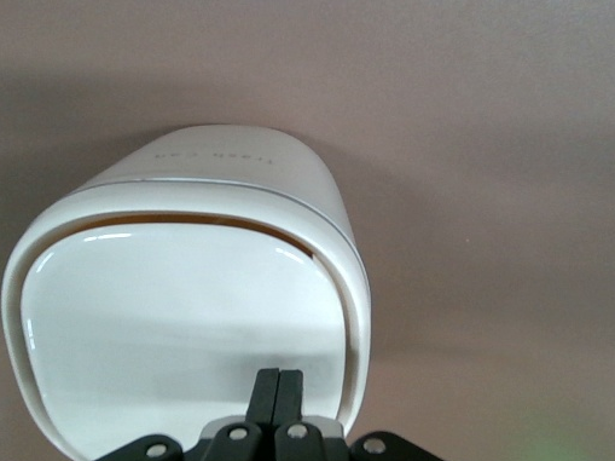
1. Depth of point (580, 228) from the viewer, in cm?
29.0
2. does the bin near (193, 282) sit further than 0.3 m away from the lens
No
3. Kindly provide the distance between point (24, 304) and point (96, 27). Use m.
0.160
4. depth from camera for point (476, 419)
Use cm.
35.7
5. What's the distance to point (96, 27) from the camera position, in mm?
241
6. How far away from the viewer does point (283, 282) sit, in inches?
5.7
